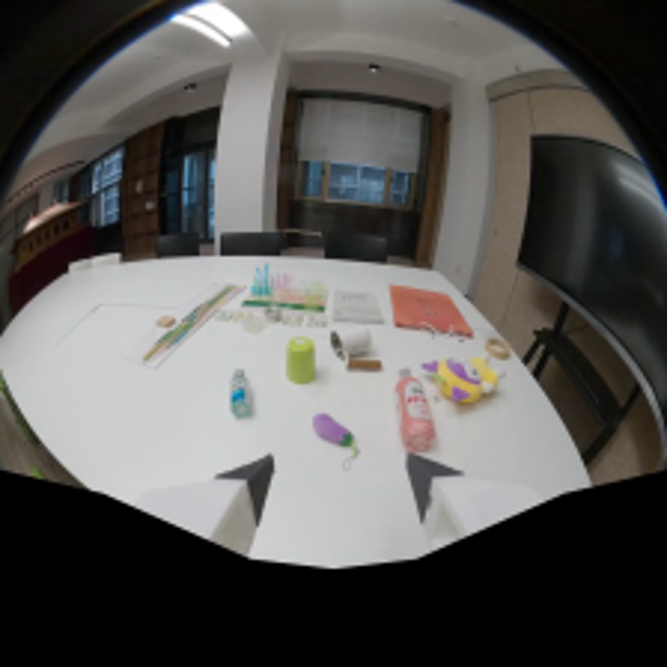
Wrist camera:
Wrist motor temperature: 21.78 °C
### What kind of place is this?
It looks like an indoor meeting room with a large table.

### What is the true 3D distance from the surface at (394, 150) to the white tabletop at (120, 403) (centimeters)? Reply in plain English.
518.8 cm

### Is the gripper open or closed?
Open

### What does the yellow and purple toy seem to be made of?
Soft plush fabric

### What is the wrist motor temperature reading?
21.78 °C

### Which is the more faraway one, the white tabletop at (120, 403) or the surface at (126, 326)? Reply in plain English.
The surface at (126, 326) is deeper.

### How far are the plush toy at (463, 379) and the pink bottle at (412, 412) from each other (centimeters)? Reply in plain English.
About 16.5 cm.

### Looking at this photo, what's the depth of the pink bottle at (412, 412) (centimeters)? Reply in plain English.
45.2 cm.

